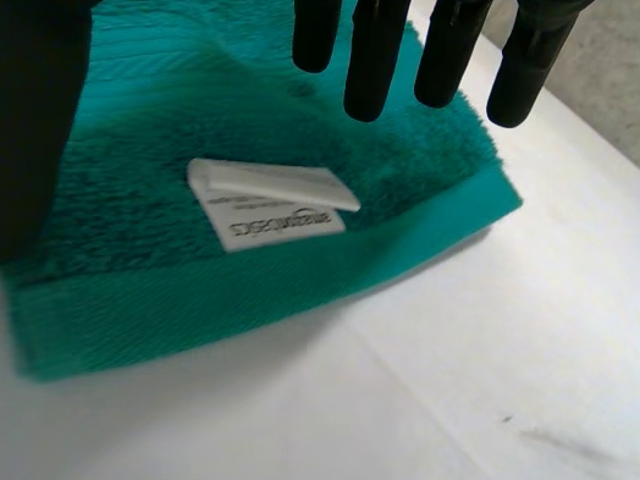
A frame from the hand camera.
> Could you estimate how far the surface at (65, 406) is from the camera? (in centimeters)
About 8.5 centimeters
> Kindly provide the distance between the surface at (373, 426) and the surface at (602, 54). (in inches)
About 22.7 inches
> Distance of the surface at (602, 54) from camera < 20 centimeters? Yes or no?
No
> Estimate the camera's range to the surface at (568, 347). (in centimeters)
About 19.0 centimeters
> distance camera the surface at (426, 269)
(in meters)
About 0.167 meters
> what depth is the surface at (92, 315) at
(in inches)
About 3.7 inches
